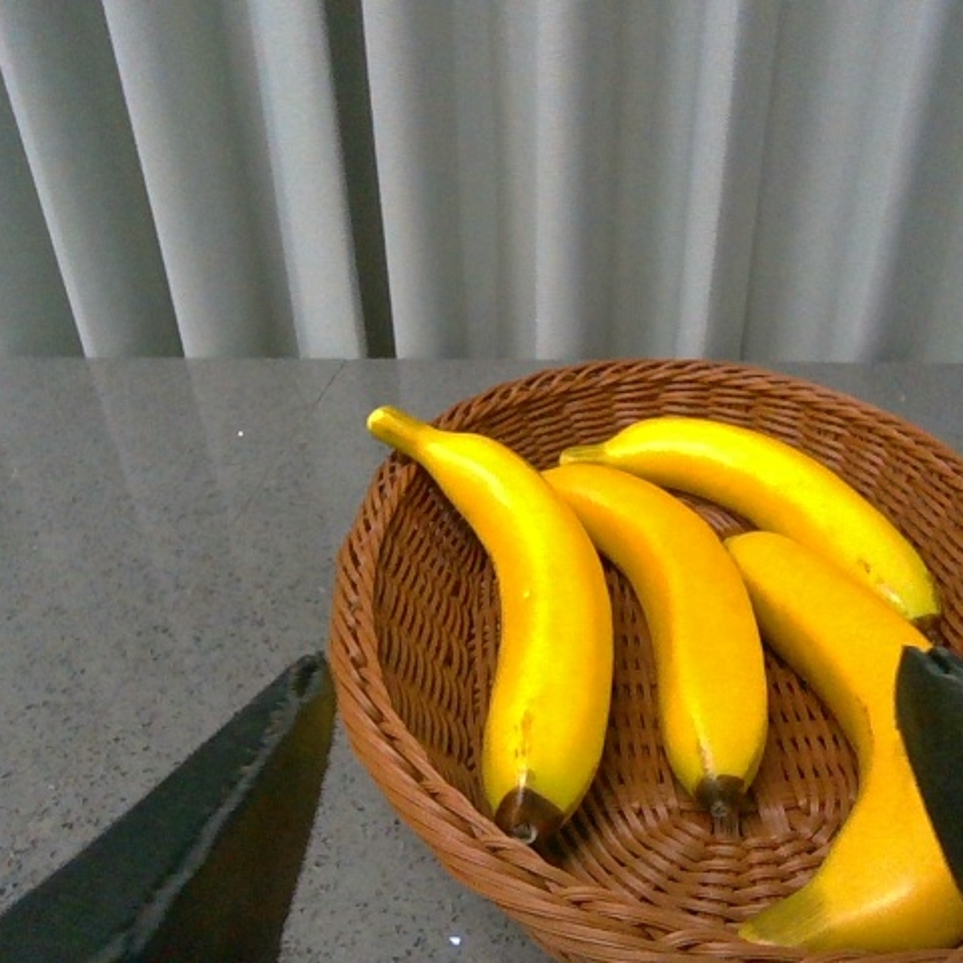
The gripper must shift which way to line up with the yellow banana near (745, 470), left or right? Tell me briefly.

Relative to my fingers, the yellow banana near (745, 470) is on my right.

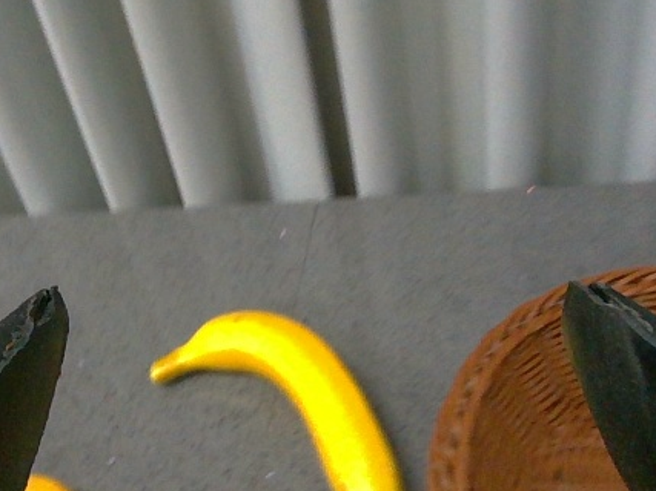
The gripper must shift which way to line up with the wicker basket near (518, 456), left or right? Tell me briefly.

Relative to my fingers, the wicker basket near (518, 456) is on my right.

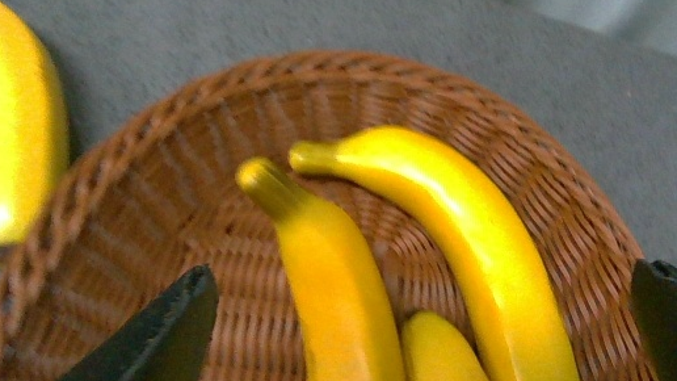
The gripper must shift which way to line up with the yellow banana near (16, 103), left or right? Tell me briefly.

Relative to my fingers, the yellow banana near (16, 103) is on my left.

